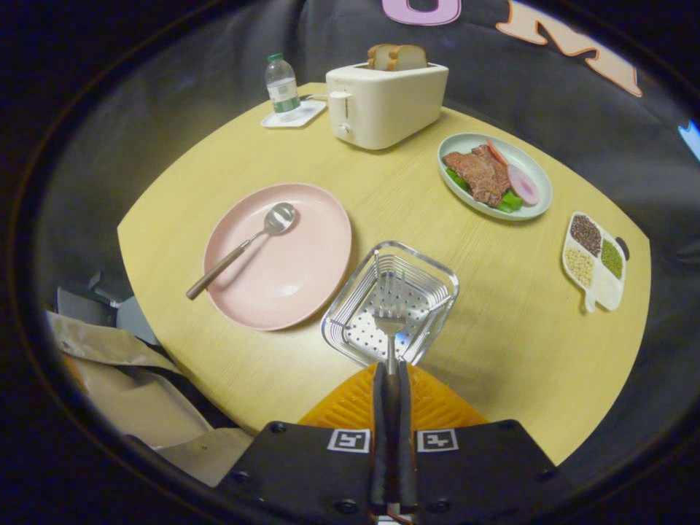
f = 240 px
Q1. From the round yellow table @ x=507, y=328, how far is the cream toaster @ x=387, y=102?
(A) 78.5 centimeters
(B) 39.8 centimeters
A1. B

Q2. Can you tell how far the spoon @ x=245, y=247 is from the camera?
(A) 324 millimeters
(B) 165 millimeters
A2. A

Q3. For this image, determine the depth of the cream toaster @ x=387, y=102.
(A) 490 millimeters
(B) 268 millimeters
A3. B

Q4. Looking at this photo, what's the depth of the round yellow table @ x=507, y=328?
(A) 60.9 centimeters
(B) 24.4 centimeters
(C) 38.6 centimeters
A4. B

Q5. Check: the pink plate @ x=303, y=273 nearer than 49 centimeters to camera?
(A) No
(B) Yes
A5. B

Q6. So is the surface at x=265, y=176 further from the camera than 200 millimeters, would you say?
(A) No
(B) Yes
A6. B

